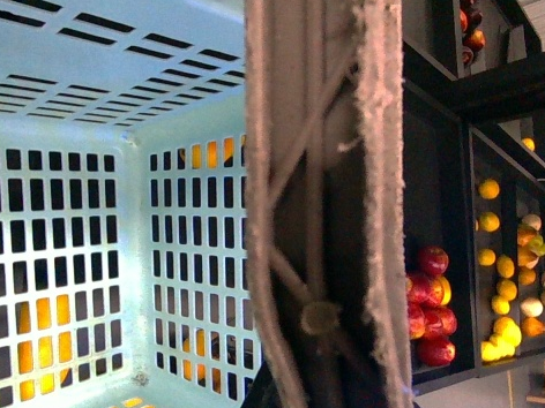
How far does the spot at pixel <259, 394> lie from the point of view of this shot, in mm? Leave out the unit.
79

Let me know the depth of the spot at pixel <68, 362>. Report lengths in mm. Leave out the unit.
312

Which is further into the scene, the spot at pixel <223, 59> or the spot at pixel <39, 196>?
spot at pixel <39, 196>

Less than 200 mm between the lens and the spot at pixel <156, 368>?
no

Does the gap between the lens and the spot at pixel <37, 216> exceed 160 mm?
yes

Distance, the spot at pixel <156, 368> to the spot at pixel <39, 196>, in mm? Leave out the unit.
154

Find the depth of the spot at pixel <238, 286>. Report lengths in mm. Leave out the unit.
294

